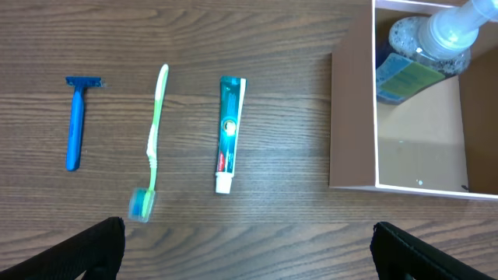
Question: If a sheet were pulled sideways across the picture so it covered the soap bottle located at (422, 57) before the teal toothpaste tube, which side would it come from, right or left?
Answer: Right

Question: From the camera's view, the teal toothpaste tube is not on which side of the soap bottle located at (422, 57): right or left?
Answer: Right

